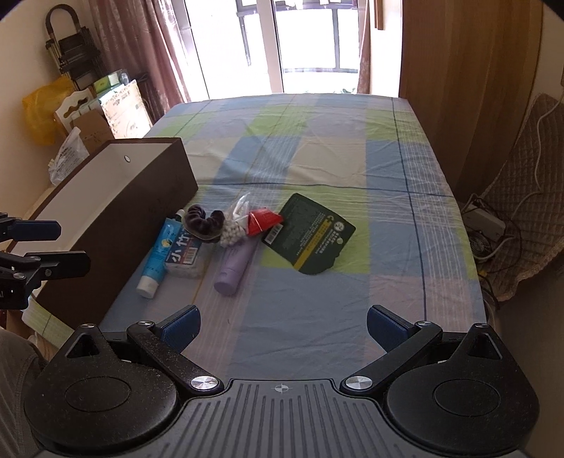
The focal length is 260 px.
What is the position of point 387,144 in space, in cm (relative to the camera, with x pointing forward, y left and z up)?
(51.2, -23.3, 21.7)

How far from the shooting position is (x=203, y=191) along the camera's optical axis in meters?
0.483

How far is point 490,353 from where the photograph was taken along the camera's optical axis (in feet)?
0.202

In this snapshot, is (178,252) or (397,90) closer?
(178,252)

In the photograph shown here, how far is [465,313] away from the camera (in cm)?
26.8

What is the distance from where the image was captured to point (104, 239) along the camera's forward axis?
30.9 centimetres

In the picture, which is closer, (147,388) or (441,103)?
(147,388)

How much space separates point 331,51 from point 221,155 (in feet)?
5.214

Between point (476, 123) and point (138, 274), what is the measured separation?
3.427 feet

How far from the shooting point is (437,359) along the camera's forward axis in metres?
0.076

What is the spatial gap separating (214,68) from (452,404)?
222.3cm

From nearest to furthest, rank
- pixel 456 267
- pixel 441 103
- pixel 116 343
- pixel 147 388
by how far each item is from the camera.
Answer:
pixel 147 388 → pixel 116 343 → pixel 456 267 → pixel 441 103

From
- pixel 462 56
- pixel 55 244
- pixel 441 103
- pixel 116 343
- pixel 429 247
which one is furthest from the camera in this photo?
pixel 441 103

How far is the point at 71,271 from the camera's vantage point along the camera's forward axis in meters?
0.137

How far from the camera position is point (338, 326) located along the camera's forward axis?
29.2 cm

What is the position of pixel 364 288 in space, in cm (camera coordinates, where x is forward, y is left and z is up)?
(31.8, -10.5, -5.6)

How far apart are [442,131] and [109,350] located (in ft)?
3.220

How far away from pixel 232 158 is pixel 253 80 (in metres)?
1.597

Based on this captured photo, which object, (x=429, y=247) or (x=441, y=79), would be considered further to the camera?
(x=441, y=79)

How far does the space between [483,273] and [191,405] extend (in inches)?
33.41

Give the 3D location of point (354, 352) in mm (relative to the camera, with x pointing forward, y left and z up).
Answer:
(269, -83, -122)

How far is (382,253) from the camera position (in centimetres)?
34.7

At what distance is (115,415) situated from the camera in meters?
0.039
